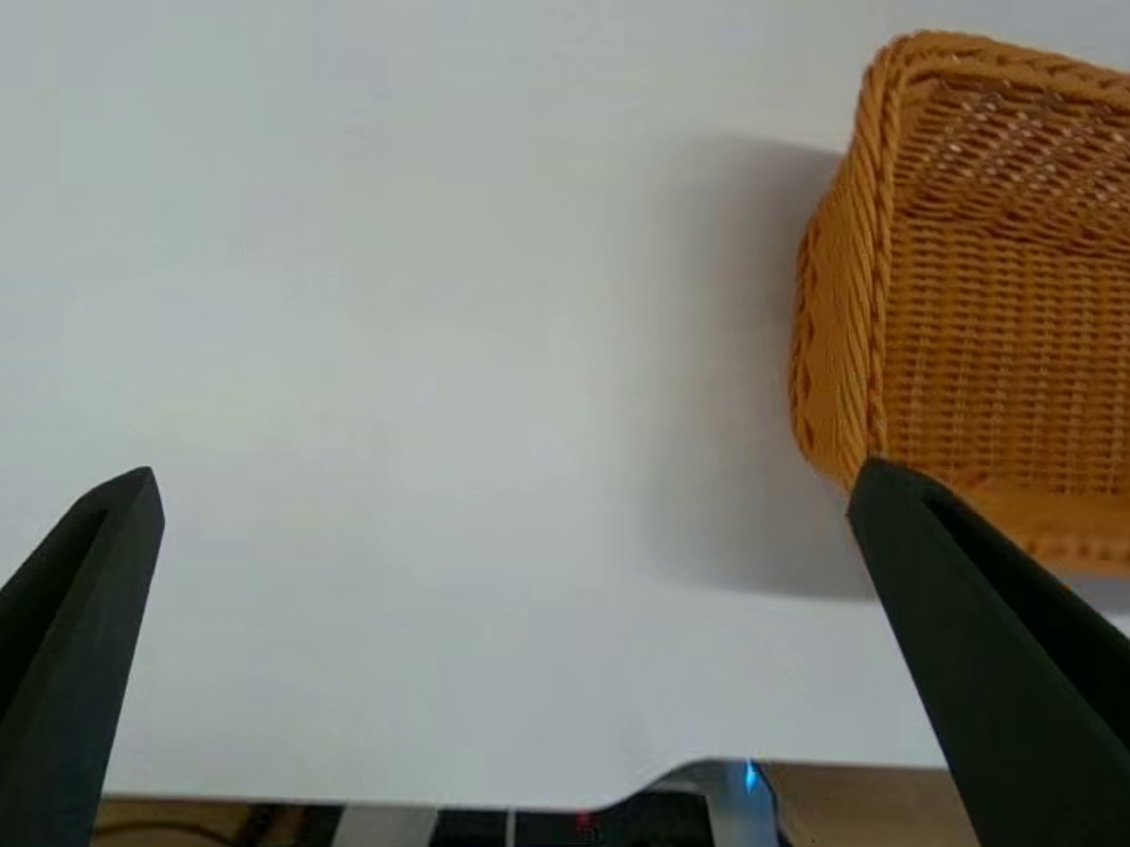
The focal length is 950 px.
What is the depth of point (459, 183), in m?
0.399
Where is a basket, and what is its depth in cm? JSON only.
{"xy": [1086, 291], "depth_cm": 47.1}
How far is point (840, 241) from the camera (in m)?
0.367
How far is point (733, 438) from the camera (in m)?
0.430
